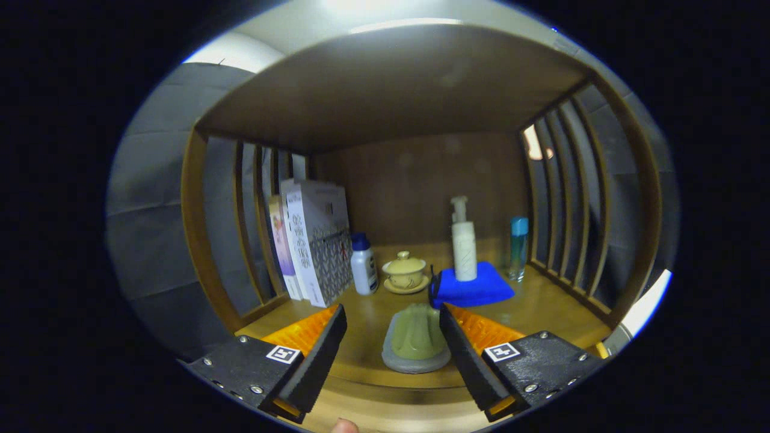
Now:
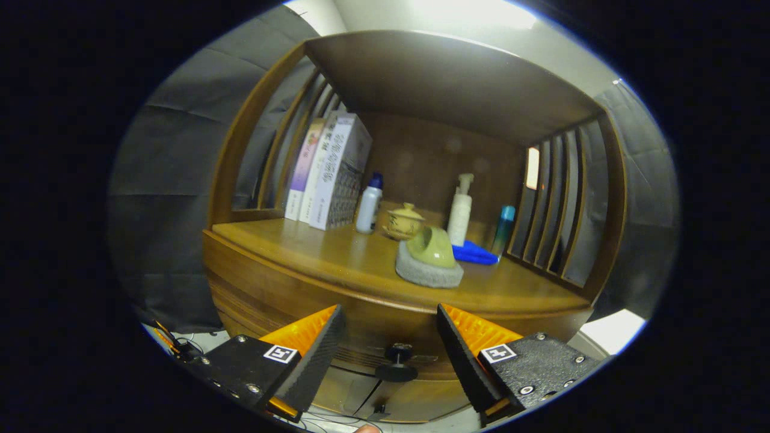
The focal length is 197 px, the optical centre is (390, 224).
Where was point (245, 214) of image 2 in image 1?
[254, 315]
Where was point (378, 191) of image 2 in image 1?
[364, 254]
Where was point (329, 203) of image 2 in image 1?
[318, 285]
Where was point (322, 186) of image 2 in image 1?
[304, 272]
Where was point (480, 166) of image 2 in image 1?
[473, 173]
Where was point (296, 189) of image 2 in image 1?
[287, 274]
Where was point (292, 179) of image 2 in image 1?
[279, 265]
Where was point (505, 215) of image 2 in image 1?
[517, 231]
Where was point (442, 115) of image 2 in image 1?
[404, 129]
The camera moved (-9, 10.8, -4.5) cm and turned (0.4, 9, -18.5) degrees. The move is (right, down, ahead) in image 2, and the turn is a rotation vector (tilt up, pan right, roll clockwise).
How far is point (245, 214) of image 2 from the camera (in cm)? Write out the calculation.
Same point in image 1: (254, 315)
Lens distortion: too large to triangulate
Depth ≈ 24.3 cm
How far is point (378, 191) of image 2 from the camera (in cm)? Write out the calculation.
Same point in image 1: (364, 254)
Lens distortion: small
Corrected for the turn = (364, 254) rotated by (-0.4, -9, 18.5) degrees = (323, 241)
Disparity in x = 323 - 378 = -55 px
Pixels from centre = 323 - 390 = -67 px
Depth = (focal length × move right - pixels from centre × move ahead) / disparity = (197 × (-9) - (-67) × (-4.5)) / (-55) = (-1773 - 301.5) / (-55) = -2074.5 / (-55) = 37.7 cm
